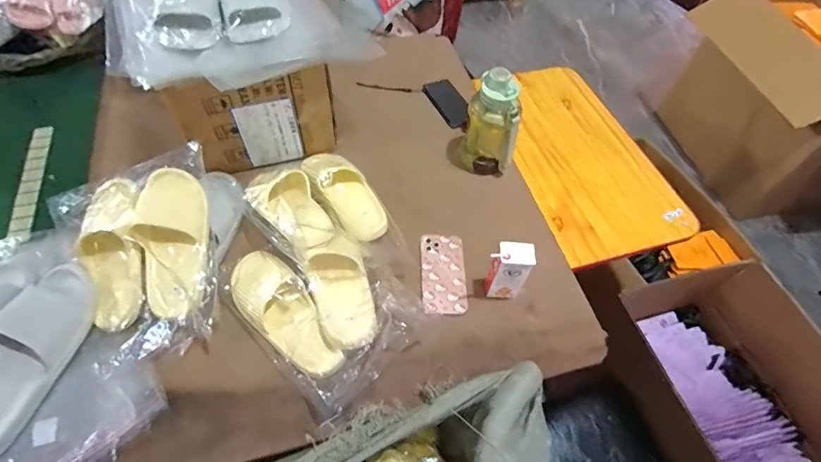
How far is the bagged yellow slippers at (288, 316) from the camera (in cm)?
70.8
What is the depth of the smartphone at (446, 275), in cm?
80.5
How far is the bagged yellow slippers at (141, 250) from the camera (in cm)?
73.1
